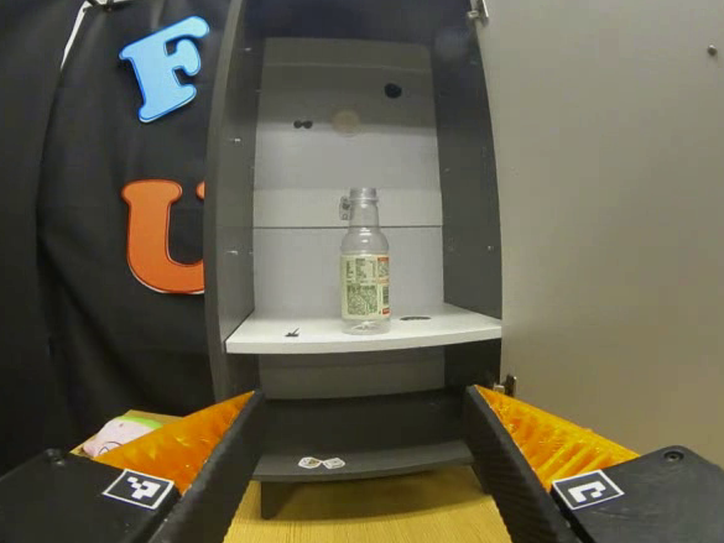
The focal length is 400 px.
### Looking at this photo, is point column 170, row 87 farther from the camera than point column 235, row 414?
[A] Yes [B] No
[A] Yes

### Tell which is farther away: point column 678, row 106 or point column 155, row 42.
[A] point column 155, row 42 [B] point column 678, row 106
[A] point column 155, row 42

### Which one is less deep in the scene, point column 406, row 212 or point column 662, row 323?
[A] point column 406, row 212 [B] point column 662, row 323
[B] point column 662, row 323

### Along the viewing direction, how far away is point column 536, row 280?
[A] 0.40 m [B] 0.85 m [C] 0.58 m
[A] 0.40 m

